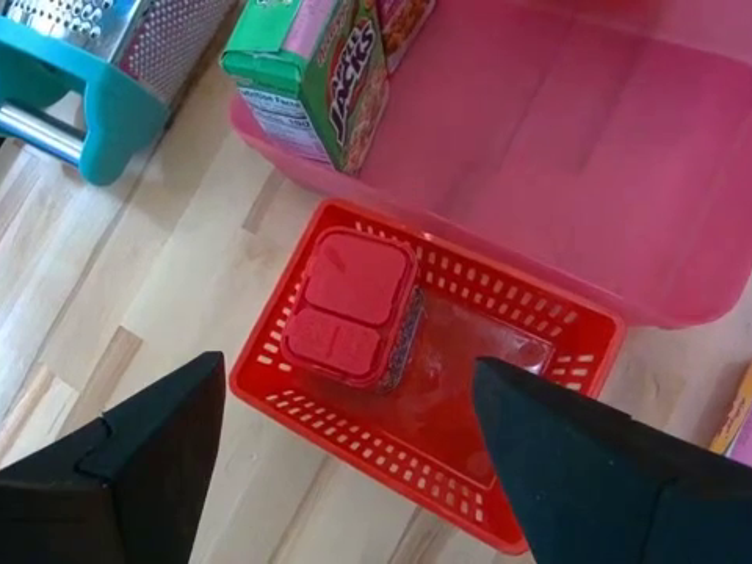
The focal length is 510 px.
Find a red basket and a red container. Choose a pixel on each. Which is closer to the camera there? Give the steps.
Red basket: at (401, 433), depth: about 28.0 cm
Red container: at (353, 296), depth: about 21.9 cm
Depths: 21.9 < 28.0
Closer to the camera: red container
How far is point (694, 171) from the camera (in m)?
0.274
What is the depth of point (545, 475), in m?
0.080
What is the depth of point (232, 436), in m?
0.306
